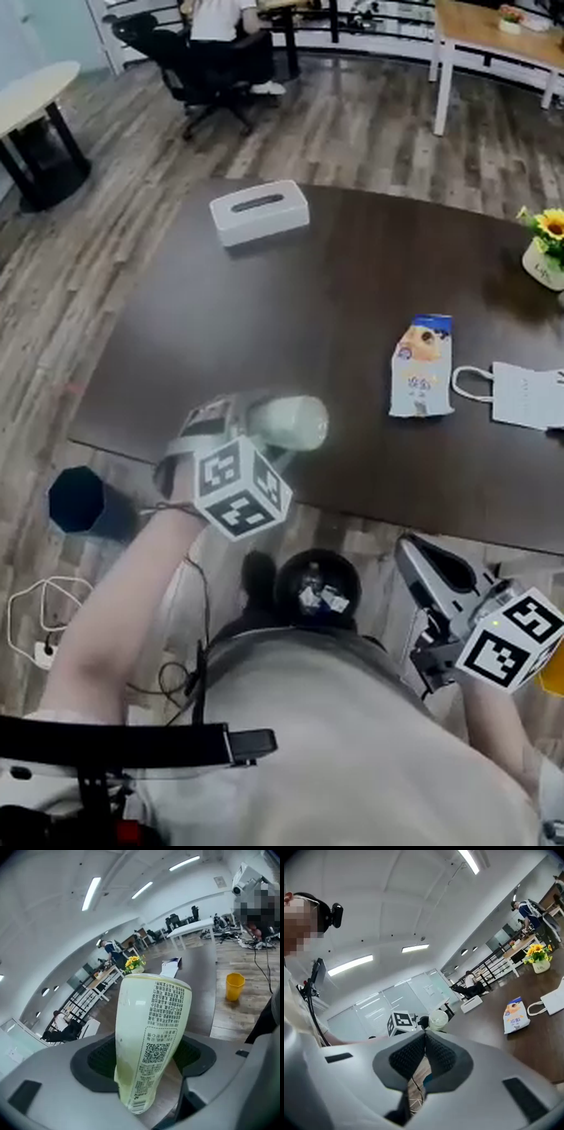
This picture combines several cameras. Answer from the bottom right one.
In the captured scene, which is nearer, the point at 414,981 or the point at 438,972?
the point at 414,981

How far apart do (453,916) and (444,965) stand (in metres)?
2.54

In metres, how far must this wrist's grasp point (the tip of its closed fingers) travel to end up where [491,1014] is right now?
0.58

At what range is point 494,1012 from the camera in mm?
441

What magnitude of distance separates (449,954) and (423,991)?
7.607ft

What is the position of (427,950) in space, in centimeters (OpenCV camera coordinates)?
(20.7, -233.8, 467.7)

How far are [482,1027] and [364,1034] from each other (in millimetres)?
3035

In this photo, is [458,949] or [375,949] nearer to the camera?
[375,949]

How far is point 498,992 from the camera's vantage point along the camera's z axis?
23.57 inches

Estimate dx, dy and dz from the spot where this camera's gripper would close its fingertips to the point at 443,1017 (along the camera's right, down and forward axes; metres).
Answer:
(0.069, 0.038, 0.157)

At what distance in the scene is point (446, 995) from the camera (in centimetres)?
418.4

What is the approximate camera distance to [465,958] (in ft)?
18.69

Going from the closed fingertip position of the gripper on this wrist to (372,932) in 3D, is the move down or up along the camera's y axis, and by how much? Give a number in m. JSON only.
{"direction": "up", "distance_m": 1.938}

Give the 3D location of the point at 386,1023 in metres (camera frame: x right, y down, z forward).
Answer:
(-1.276, 1.124, 2.530)

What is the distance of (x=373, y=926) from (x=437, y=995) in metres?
3.72

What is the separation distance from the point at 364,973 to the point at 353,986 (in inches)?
26.56

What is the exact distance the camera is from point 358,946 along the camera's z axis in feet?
7.13

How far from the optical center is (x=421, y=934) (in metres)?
3.53

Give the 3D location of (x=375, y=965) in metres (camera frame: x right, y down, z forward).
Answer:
(-2.078, -1.046, 3.207)

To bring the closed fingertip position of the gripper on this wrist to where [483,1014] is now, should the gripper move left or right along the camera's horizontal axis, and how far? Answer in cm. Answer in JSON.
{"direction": "right", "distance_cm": 45.1}

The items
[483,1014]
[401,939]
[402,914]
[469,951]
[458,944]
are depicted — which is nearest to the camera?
[483,1014]

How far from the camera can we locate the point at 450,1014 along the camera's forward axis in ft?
11.31

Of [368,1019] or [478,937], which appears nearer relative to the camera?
[368,1019]

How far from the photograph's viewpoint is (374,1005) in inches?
104.51

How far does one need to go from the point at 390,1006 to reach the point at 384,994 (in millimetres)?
535

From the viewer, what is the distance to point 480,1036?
35.7cm

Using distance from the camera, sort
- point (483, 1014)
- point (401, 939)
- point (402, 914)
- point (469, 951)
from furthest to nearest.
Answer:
point (469, 951)
point (401, 939)
point (402, 914)
point (483, 1014)
